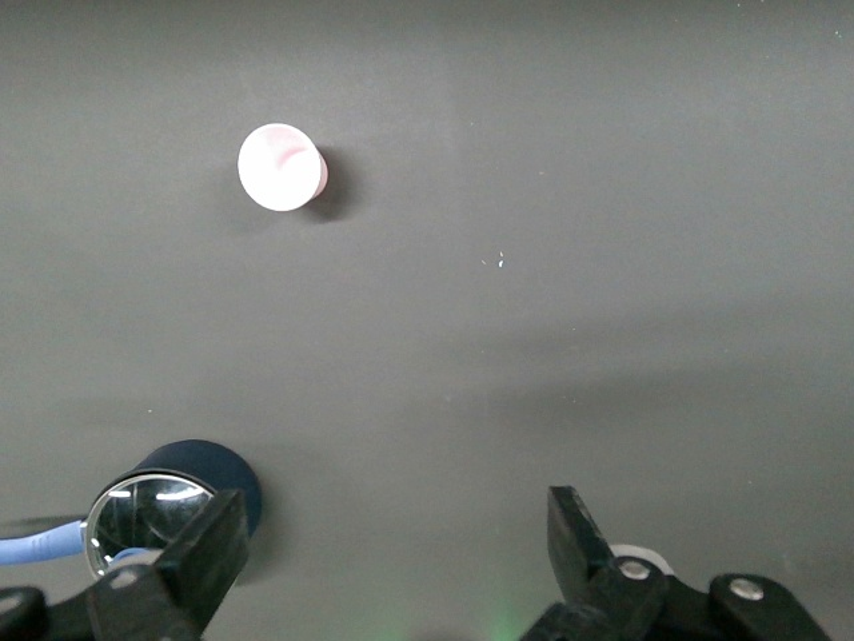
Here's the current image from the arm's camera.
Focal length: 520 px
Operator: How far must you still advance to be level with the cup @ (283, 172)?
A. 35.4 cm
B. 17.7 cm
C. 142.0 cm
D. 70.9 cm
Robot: A.
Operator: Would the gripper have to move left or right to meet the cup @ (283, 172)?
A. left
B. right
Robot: A.
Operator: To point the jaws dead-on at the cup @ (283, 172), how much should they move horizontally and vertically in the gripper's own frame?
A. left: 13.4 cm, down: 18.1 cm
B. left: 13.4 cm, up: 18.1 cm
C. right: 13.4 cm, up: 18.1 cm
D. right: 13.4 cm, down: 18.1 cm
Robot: B.
